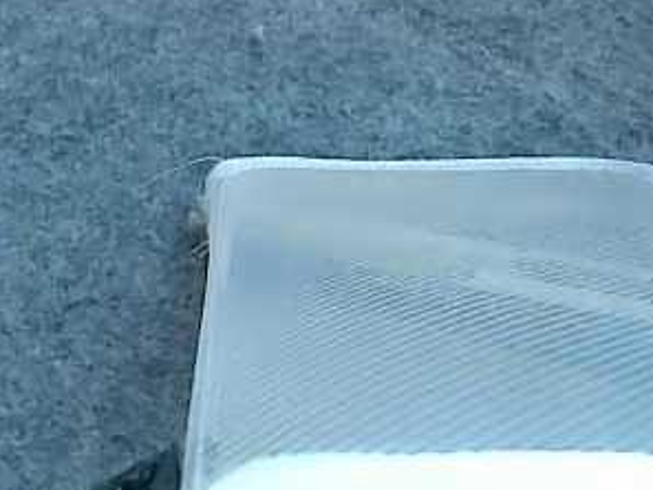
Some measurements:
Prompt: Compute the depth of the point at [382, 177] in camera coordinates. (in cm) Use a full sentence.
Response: The camera sees the point at [382, 177] at a depth of 28.6 centimeters.

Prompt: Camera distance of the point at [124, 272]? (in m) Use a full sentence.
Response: Looking through the camera, the point at [124, 272] is about 0.294 meters away.

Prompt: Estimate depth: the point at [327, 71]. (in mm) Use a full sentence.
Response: Measured from the camera, the point at [327, 71] is 315 millimeters away.

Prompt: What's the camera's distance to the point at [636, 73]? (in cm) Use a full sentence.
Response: The camera sees the point at [636, 73] at a depth of 31.3 centimeters.

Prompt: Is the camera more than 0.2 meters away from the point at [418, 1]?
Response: Yep.

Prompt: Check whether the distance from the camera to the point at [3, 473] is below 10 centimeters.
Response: Nope.

